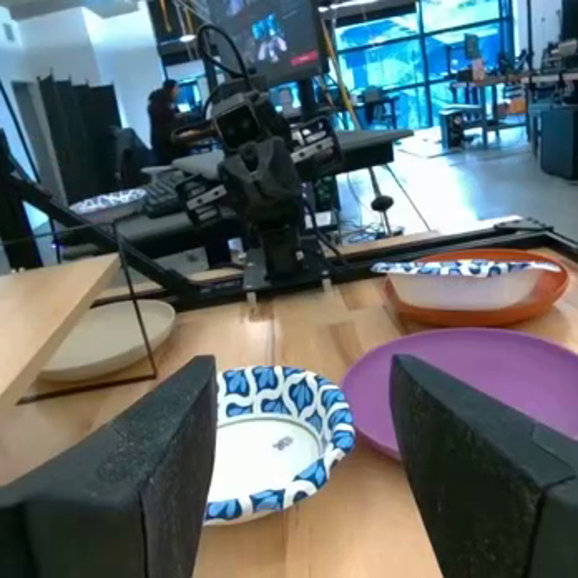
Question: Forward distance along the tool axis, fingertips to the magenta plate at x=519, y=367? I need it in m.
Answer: 0.31 m

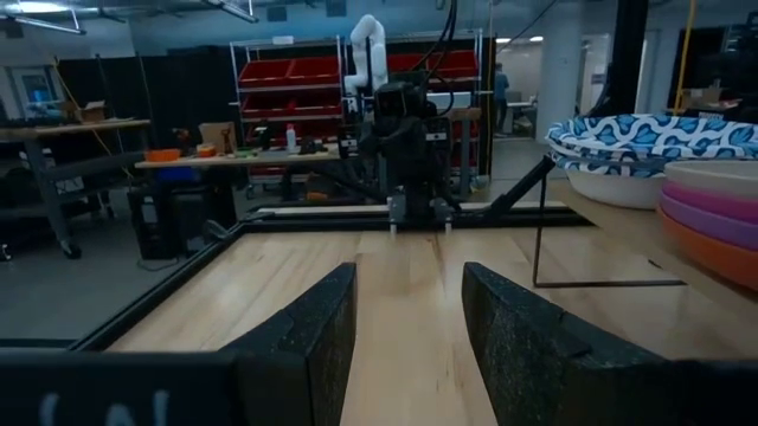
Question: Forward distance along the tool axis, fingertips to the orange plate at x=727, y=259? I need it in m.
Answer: 0.07 m

